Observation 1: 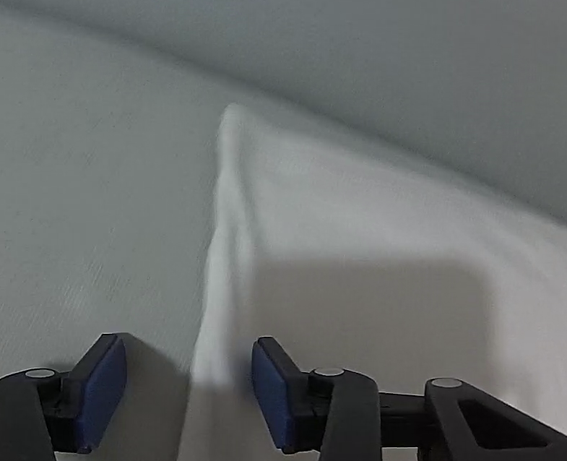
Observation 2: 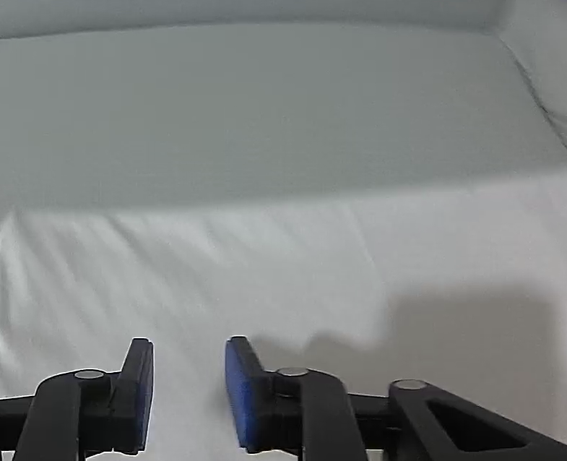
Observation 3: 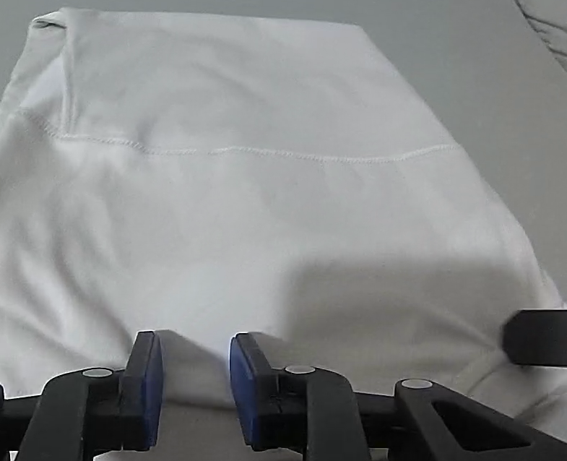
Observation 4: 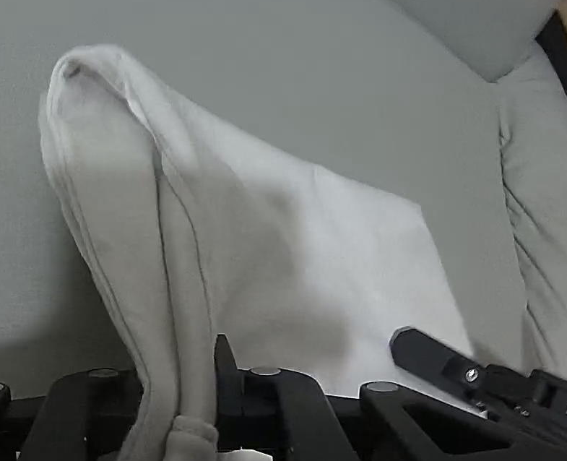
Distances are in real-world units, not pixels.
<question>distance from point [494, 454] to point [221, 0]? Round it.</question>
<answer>32cm</answer>
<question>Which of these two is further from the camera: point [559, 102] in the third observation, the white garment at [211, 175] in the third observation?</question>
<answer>Point [559, 102] in the third observation</answer>
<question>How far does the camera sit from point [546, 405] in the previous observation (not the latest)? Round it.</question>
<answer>18cm</answer>
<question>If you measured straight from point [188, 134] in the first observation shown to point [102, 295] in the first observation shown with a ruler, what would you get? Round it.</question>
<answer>8cm</answer>
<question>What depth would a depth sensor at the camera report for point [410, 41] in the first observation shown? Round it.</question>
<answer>27cm</answer>
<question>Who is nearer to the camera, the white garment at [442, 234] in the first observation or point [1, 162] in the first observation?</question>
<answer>Point [1, 162] in the first observation</answer>
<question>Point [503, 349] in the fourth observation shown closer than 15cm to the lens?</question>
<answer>No</answer>
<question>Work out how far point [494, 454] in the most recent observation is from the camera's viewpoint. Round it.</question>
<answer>7cm</answer>
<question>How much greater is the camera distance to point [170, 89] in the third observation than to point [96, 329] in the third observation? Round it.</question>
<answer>11cm</answer>
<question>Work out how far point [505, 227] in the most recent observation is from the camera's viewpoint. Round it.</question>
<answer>48cm</answer>
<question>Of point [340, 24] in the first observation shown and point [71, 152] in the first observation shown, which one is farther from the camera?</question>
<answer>Point [340, 24] in the first observation shown</answer>
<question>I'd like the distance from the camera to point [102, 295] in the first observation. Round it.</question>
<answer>16cm</answer>
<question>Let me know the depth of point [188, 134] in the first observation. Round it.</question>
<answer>21cm</answer>
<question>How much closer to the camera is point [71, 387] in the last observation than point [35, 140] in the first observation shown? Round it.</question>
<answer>10cm</answer>
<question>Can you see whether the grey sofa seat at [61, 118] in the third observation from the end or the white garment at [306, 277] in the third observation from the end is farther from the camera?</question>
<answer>The grey sofa seat</answer>
